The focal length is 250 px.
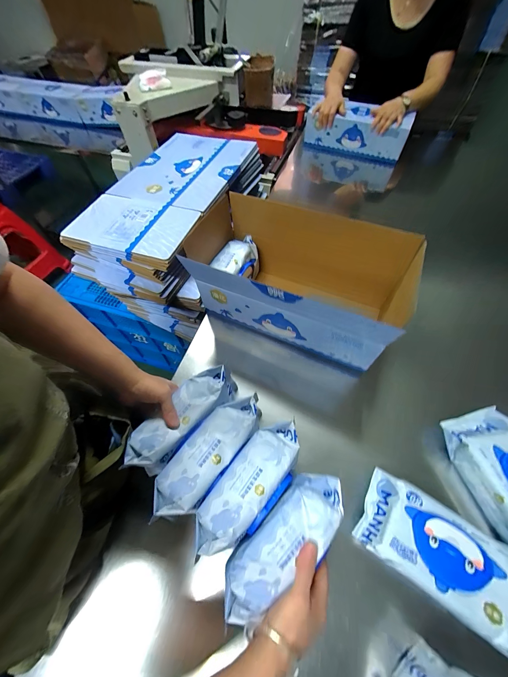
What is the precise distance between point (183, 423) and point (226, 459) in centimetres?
8.6

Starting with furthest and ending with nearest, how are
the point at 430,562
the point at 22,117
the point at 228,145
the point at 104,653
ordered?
the point at 22,117 > the point at 228,145 > the point at 104,653 > the point at 430,562

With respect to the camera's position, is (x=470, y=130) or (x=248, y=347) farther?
(x=470, y=130)

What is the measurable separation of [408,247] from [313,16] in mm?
1750

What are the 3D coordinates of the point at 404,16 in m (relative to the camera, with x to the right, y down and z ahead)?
(0.539, -1.150, 0.891)

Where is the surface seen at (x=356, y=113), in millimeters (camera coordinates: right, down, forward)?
(411, -909, 1004)

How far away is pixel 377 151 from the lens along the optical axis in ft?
3.299

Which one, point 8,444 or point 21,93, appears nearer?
point 8,444

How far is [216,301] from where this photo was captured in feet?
1.899

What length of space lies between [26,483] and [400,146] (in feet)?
4.488

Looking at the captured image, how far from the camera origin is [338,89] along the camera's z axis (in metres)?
1.080

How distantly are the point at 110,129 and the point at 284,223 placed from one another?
64.13 inches

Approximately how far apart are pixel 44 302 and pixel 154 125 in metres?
1.120

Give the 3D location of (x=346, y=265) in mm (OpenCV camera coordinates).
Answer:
(219, -174, 594)

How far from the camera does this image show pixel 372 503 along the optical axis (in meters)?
0.403

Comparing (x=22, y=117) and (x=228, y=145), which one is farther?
(x=22, y=117)

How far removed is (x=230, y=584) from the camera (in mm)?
297

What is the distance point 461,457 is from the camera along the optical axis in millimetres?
430

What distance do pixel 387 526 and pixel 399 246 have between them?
0.474 m

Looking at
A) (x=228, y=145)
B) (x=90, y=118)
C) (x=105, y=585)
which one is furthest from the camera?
(x=90, y=118)

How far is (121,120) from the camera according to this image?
3.494ft

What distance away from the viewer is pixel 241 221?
0.613 m

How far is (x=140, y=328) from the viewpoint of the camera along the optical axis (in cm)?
110.8
